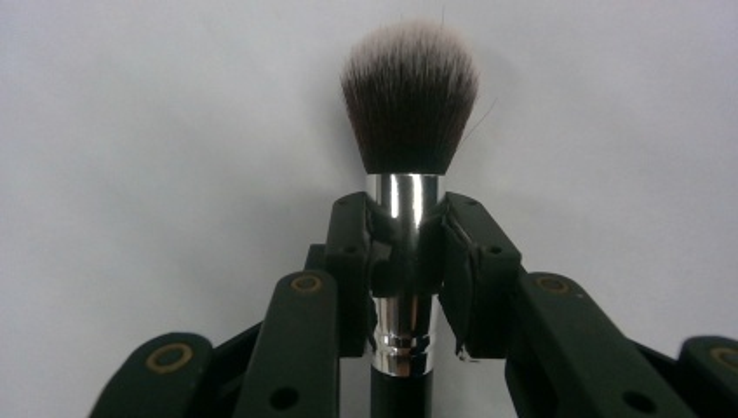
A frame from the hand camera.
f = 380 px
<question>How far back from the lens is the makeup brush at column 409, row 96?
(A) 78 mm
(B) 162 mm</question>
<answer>A</answer>
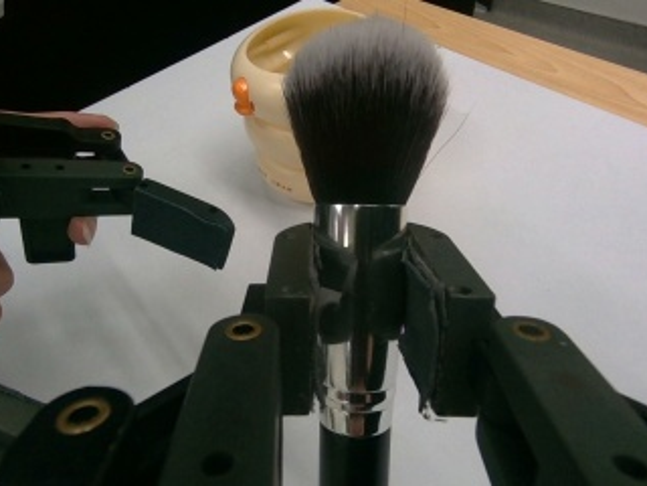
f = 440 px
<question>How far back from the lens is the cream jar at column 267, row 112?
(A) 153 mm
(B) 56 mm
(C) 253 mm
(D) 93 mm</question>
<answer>C</answer>
